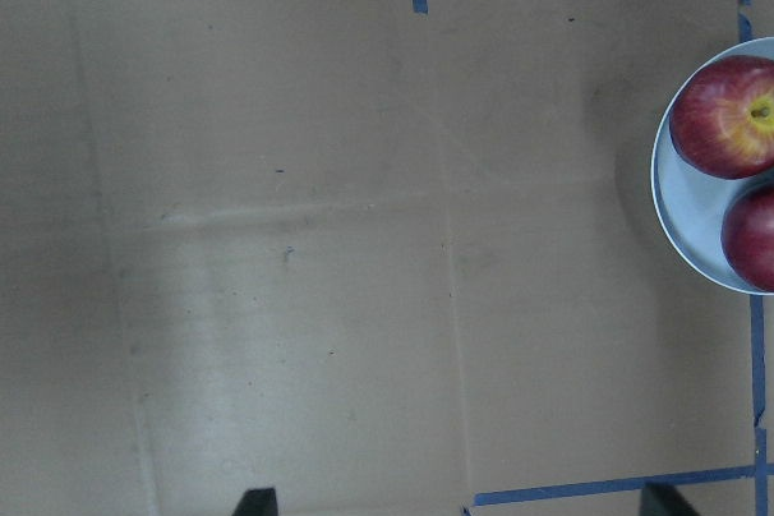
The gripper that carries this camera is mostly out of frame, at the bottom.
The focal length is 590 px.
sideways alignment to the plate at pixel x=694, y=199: 19.6 cm right.
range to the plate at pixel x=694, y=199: 43.7 cm.
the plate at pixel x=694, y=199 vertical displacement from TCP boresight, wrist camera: 9.6 cm up.
